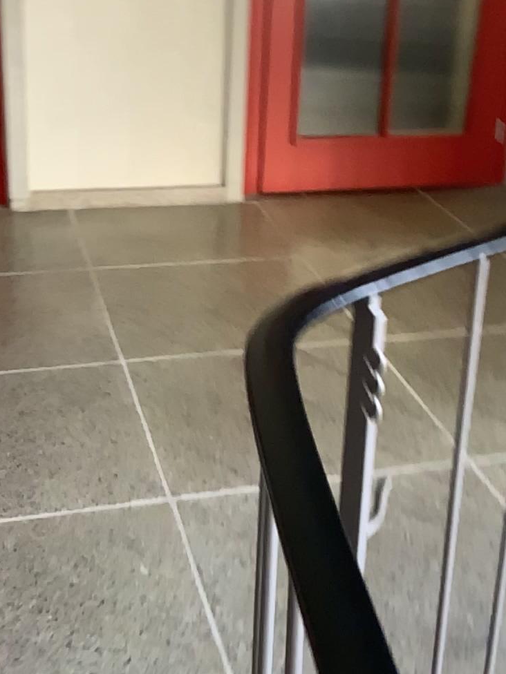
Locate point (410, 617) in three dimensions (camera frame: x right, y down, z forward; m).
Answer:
(0.30, 0.53, 2.14)

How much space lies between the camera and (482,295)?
7.90 feet

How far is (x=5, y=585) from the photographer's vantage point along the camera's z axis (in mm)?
2188

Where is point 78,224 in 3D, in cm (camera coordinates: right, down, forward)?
(-63, -41, 402)

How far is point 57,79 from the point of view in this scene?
13.1ft

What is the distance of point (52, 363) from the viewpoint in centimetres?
301

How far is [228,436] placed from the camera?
2713mm

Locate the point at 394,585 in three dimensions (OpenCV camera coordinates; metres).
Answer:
(0.28, 0.49, 2.23)

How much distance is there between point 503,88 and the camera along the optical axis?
177 inches

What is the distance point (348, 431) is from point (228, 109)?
9.78 feet

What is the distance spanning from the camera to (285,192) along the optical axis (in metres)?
4.44

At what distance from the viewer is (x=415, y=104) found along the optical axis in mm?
4904

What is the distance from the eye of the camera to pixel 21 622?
2.10 metres
